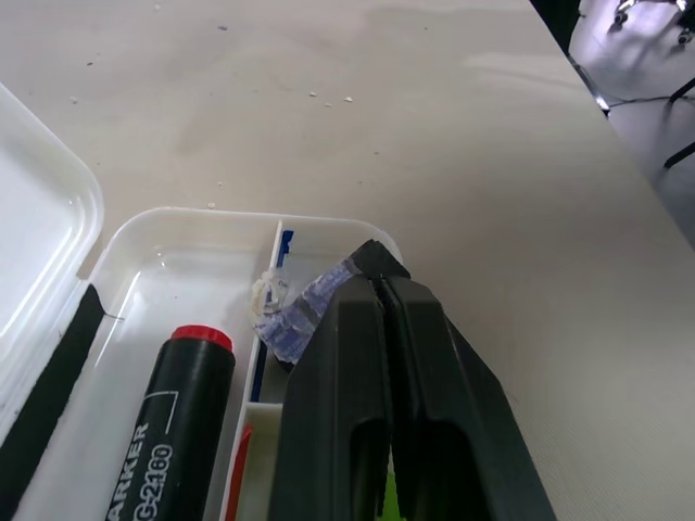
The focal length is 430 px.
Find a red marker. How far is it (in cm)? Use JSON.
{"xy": [179, 423], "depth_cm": 10.0}
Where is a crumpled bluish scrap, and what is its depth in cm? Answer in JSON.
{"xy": [299, 315], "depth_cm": 12.2}
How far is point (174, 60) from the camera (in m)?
0.231
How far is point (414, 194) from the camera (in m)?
0.176
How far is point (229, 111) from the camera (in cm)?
20.4
